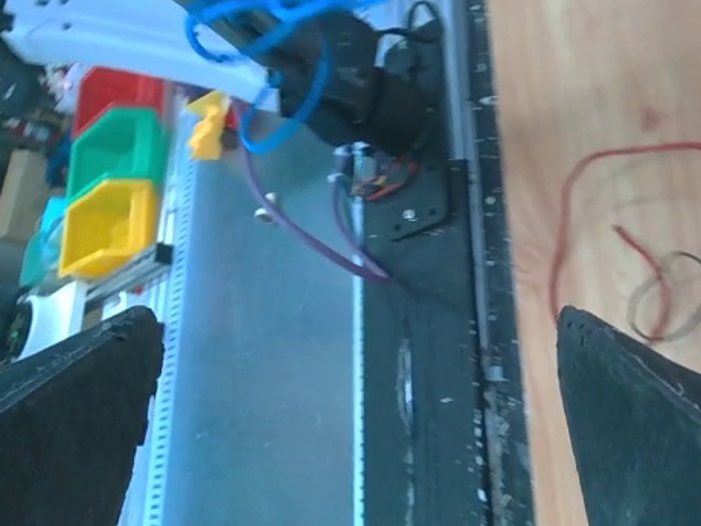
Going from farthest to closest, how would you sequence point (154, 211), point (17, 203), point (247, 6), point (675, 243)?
point (17, 203)
point (154, 211)
point (675, 243)
point (247, 6)

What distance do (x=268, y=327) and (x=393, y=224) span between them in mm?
199

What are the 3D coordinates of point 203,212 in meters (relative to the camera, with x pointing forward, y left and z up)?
(0.867, 0.192, 0.066)

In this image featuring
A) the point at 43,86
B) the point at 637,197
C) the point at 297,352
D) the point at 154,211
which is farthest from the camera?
the point at 154,211

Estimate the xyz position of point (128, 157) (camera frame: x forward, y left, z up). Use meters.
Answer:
(1.083, 0.363, 0.173)

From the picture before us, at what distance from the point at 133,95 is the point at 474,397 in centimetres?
84.2

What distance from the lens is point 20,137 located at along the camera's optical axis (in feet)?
14.415

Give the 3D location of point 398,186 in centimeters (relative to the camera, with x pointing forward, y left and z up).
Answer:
(56.8, -4.2, 6.6)

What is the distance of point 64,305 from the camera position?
107.5 centimetres

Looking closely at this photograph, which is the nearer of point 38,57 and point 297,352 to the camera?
point 38,57

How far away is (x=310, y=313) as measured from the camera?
0.631m

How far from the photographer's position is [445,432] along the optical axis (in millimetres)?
473

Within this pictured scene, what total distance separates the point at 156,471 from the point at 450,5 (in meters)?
0.621

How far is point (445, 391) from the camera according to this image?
48.2 centimetres

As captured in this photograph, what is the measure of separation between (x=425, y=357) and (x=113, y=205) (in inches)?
27.52

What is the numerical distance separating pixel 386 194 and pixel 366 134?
70 mm

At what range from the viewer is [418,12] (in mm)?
617

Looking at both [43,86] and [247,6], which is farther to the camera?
[43,86]

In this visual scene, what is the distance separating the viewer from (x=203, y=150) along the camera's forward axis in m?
0.846

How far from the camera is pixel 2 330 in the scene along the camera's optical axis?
105.4cm

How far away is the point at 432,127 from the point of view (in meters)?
0.549

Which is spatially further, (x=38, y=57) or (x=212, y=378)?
(x=212, y=378)

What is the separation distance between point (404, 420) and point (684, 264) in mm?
234
